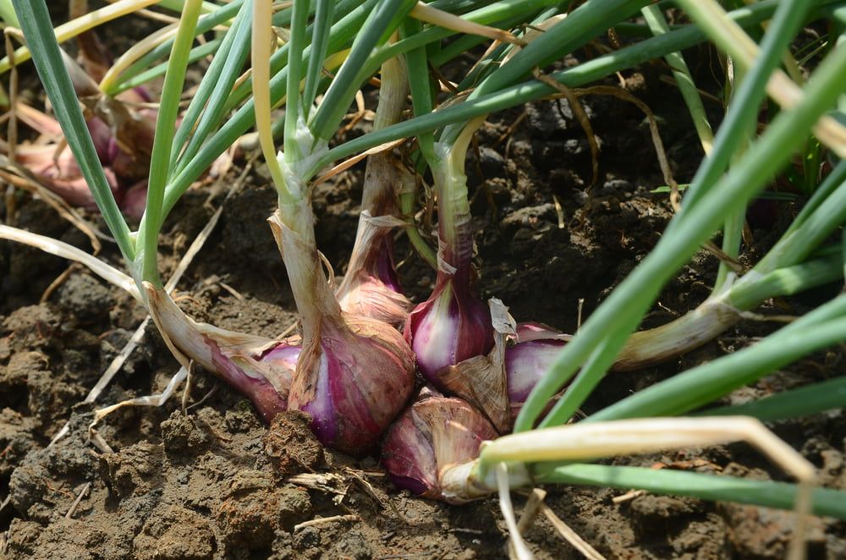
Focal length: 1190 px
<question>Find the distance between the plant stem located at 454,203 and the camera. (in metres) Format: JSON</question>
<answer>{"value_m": 0.315}</answer>
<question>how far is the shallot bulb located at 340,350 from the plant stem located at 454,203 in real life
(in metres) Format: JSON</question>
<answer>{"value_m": 0.049}</answer>
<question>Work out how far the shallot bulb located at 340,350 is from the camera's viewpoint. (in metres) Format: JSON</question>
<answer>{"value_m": 0.315}</answer>
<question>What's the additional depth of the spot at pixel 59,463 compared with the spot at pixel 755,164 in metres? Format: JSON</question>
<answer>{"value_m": 0.131}</answer>
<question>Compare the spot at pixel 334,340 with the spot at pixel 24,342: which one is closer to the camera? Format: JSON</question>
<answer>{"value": "spot at pixel 334,340"}</answer>
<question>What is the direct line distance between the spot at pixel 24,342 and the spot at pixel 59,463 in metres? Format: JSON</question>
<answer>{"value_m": 0.064}</answer>
